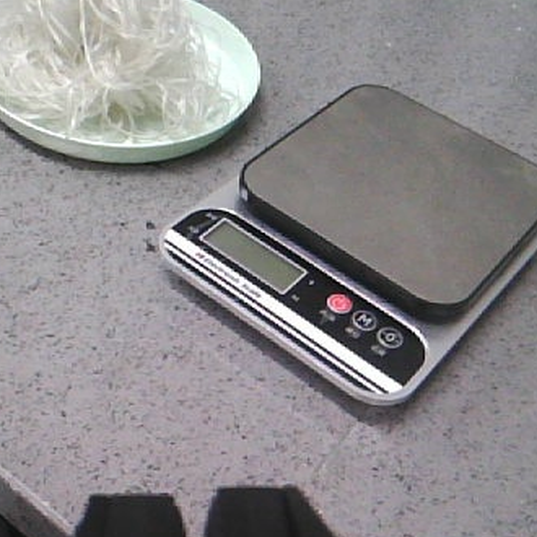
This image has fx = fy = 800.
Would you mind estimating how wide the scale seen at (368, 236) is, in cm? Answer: Around 14.1 cm across.
